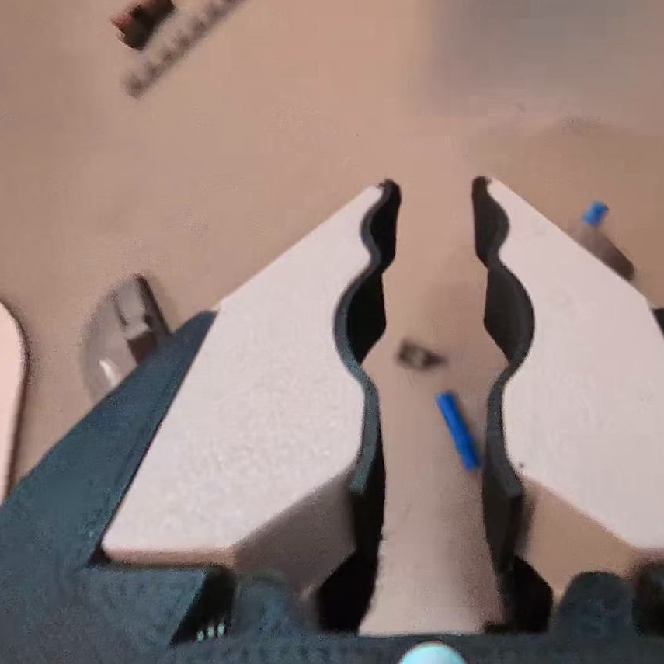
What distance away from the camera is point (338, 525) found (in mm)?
75

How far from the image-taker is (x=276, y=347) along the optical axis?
0.091 meters

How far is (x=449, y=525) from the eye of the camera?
197 mm

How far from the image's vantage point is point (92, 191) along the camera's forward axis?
249 millimetres

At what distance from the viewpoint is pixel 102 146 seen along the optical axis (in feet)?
0.816

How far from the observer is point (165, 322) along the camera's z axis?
0.234m

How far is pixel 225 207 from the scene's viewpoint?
22.9cm

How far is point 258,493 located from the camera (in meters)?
0.073
